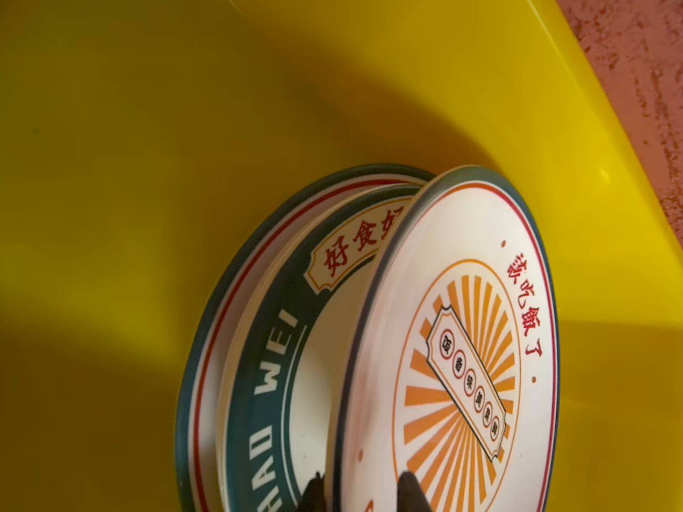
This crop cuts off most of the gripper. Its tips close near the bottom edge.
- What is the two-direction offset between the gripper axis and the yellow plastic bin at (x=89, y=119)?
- left by 90 millimetres, up by 81 millimetres
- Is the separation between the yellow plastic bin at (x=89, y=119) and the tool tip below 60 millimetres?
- no
